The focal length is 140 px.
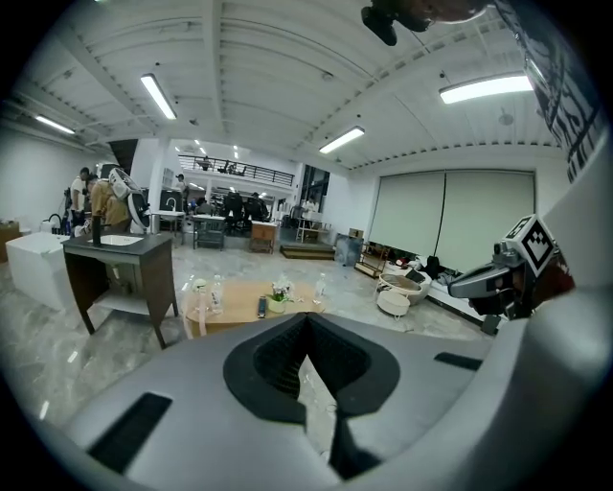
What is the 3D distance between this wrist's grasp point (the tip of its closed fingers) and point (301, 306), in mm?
940

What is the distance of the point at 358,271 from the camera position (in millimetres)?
3454

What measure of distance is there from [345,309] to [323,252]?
2.569m

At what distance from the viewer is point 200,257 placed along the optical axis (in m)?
2.542

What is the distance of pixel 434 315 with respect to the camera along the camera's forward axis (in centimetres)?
169.9

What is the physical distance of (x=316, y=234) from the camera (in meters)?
5.770

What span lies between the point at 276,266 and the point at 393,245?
2.852m

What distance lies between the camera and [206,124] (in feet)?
7.361

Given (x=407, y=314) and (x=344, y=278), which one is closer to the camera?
(x=407, y=314)

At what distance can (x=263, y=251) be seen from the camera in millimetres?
3784

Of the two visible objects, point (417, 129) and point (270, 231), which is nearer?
point (417, 129)

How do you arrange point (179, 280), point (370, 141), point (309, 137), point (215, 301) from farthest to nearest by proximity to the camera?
1. point (309, 137)
2. point (370, 141)
3. point (179, 280)
4. point (215, 301)

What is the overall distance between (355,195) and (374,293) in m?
3.096

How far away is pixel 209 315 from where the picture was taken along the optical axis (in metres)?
0.666

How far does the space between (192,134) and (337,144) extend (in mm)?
3464

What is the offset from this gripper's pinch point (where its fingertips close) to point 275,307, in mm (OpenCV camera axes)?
(-197, 333, 718)

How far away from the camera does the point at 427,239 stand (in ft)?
8.403

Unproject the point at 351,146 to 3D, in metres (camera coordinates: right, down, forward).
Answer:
(1.058, -2.273, 2.914)

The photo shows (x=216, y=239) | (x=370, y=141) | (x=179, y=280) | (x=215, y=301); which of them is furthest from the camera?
(x=216, y=239)

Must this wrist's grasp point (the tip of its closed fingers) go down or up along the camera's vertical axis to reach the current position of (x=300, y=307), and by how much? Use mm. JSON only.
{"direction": "down", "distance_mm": 385}

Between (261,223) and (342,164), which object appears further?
(342,164)

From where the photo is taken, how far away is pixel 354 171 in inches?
165.48

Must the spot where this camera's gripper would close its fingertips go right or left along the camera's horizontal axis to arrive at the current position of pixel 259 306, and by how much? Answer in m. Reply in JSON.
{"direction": "left", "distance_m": 0.306}

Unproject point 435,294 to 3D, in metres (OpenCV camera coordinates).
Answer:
(2.466, 0.978, 2.146)

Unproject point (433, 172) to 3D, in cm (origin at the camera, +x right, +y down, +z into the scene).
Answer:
(274.9, -155.7, 234.6)

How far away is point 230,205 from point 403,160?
4.578 metres

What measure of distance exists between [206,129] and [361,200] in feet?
14.761
